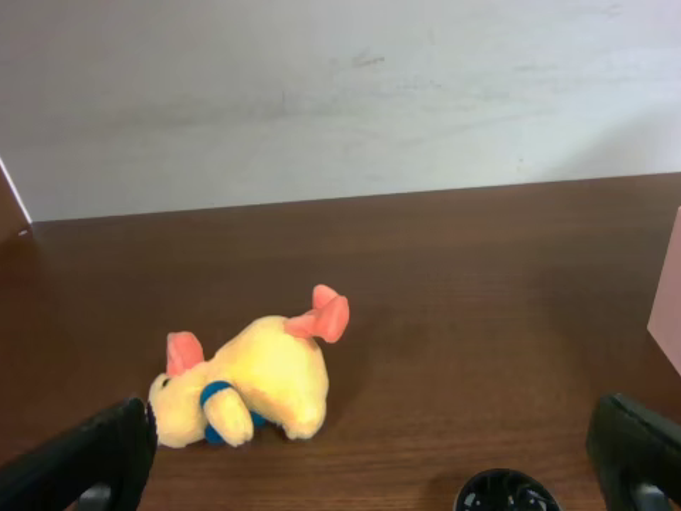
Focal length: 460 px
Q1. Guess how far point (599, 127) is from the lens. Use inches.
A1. 21.5in

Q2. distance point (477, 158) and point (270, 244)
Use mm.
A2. 284mm

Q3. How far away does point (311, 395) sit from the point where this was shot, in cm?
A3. 29.4cm

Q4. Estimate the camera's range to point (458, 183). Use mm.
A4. 604mm

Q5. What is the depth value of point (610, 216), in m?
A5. 0.488m

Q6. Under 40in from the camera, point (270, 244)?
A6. yes

